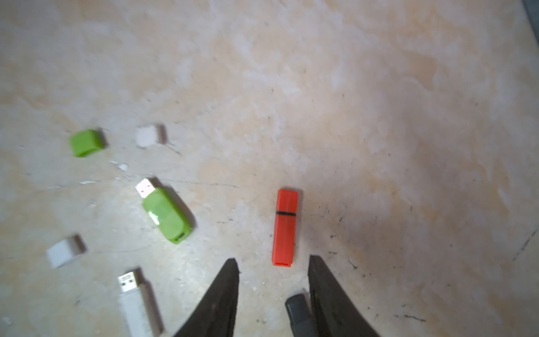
I need to know whether the green USB cover at 165,214 is less than 0.2 metres from the hand's fingertips. Return a boolean.
True
I need to know whether the green cap is less than 0.08 metres from the hand's fingertips. Return a boolean.
False
I need to know whether the red usb drive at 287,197 is less than 0.091 metres from the hand's fingertips. Return a boolean.
True
